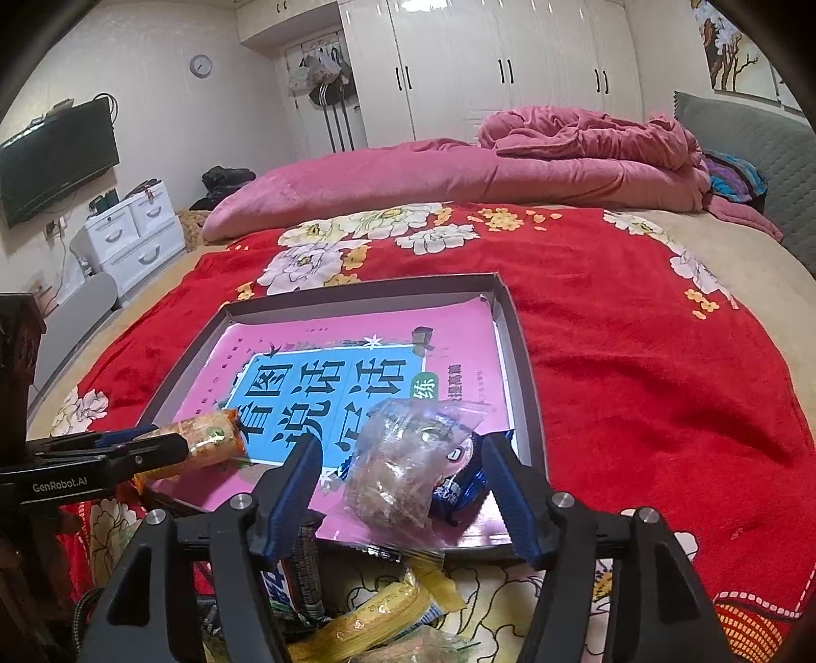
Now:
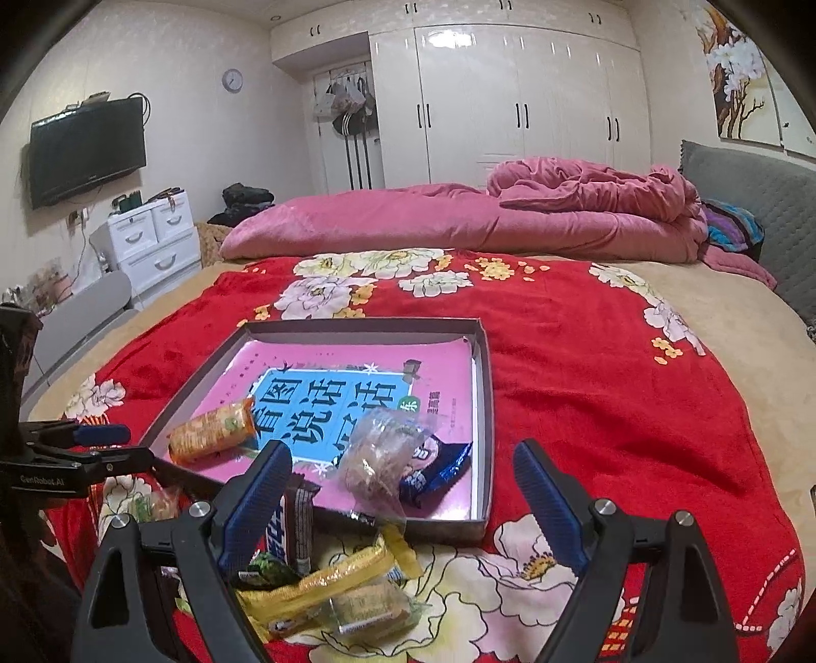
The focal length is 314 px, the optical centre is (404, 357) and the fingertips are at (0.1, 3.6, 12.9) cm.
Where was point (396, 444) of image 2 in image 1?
[421, 456]
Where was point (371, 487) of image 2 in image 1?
[391, 519]
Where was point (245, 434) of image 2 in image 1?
[232, 446]
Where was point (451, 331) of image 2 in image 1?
[464, 289]
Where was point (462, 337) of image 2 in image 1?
[478, 296]
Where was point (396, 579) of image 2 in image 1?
[433, 619]
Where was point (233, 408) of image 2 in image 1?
[215, 411]
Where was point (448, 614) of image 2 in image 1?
[500, 653]
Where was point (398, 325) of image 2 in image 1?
[400, 287]
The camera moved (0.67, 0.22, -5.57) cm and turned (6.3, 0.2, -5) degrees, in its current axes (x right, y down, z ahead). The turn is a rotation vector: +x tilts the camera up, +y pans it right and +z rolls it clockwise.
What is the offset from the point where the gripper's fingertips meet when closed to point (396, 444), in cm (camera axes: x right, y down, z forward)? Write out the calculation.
Match in image 1: (421, 456)
Lens distortion: small
Without the rotation = (421, 456) rotated by (-6.3, -0.2, 5) degrees = (410, 497)
Parallax in y = 497 - 444 = 53 px
Pixels from centre = 497 - 357 = 140 px
Depth = (focal length * move down - pixels from centre * move ahead) / parallax = (314 * 0.22 - 140 * (-5.57)) / 53 = (69.08 - (-779.8)) / 53 = 848.88 / 53 = 16.0 cm
Right of the camera ≈ -0.4 cm
Down from the camera ≈ 4.6 cm
Offset = (right, down, depth) - fingertips = (-0.4, 4.6, 16.0) - (0.1, 3.6, 12.9) = (-0.5, 1.0, 3.1) cm
Between the fingers? no
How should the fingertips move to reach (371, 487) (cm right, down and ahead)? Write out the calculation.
Match in image 1: (391, 519)
Lens distortion: small
Without the rotation = (391, 519) rotated by (-6.3, -0.2, 5) degrees = (372, 564)
Parallax in y = 564 - 487 = 77 px
Pixels from centre = 564 - 357 = 207 px
Depth = (focal length * move down - pixels from centre * move ahead) / parallax = (314 * 0.22 - 207 * (-5.57)) / 77 = (69.08 - (-1152.99)) / 77 = 1222.07 / 77 = 15.9 cm
Right of the camera ≈ -1.8 cm
Down from the camera ≈ 7.0 cm
Offset = (right, down, depth) - fingertips = (-1.8, 7.0, 15.9) - (0.1, 3.6, 12.9) = (-1.9, 3.4, 3.0) cm
Between the fingers? no
